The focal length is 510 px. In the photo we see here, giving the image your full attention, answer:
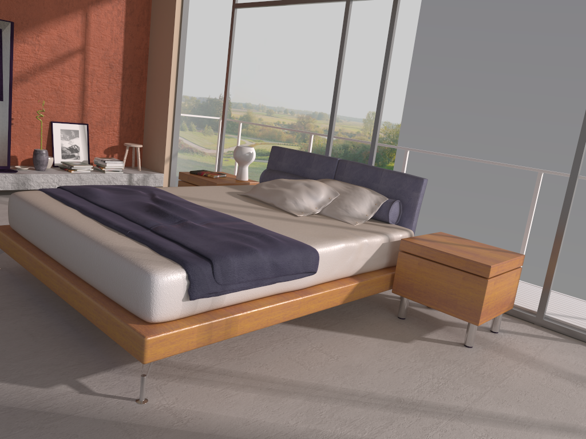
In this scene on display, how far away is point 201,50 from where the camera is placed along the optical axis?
22.5 metres

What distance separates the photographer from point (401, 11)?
75.6ft

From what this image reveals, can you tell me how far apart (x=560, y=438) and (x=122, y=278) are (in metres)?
2.14

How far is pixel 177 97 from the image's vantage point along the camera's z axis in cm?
667

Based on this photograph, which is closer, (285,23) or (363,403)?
(363,403)

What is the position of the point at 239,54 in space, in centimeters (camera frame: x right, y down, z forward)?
(-239, -738, 2268)

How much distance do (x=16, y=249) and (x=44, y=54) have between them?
3.74 meters

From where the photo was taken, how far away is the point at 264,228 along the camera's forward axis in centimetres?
319

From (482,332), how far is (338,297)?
113 centimetres

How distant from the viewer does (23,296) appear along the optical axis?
10.2 ft

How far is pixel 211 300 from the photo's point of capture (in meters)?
2.43

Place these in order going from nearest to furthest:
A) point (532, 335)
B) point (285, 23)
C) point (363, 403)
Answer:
point (363, 403) < point (532, 335) < point (285, 23)

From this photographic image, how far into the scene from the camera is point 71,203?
3134mm

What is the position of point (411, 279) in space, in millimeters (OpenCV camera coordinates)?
(791, 398, 3380)

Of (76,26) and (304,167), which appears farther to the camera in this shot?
(76,26)

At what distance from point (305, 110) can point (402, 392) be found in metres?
21.8

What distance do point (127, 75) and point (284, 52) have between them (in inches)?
676

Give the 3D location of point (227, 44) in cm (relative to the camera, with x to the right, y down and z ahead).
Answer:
(-291, -776, 2254)

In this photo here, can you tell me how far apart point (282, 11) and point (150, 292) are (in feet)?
73.5

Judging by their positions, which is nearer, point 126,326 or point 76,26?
point 126,326

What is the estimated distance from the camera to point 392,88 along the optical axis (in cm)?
2379

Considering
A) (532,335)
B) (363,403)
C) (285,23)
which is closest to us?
(363,403)

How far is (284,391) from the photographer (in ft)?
7.98
